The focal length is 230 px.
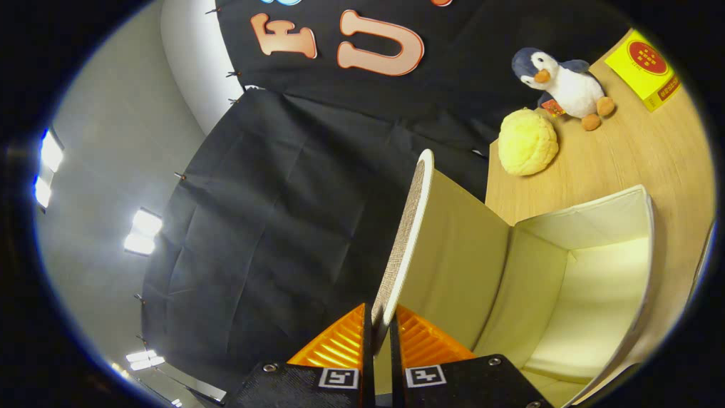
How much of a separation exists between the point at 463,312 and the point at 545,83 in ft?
1.502

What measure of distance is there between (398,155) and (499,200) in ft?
1.745

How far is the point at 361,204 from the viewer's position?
0.974 m

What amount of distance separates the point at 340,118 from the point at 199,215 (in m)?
0.816

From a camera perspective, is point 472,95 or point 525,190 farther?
point 472,95

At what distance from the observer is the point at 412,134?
1.001 metres

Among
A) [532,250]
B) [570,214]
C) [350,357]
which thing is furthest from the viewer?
[532,250]

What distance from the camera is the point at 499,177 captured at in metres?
0.615

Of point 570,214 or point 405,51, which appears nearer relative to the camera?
point 570,214

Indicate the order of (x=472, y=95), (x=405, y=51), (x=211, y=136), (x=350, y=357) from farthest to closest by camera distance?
1. (x=211, y=136)
2. (x=472, y=95)
3. (x=405, y=51)
4. (x=350, y=357)

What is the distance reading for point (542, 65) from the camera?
24.8 centimetres

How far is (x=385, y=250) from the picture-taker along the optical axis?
931mm

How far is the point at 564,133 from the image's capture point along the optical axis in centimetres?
35.3

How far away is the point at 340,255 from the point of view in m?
0.898

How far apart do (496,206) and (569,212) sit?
47.7 cm

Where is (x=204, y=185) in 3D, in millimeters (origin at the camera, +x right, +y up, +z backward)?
(-719, 98, -891)

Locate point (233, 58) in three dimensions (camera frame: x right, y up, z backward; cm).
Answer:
(-68.8, 87.1, -84.3)

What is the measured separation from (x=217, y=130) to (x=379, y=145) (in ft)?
2.752

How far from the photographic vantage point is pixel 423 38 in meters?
0.534

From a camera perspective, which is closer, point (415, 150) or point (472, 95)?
point (472, 95)

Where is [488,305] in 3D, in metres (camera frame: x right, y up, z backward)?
(0.122, -0.114, -0.184)

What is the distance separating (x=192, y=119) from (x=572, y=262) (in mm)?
3070

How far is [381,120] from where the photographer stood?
105.9 centimetres
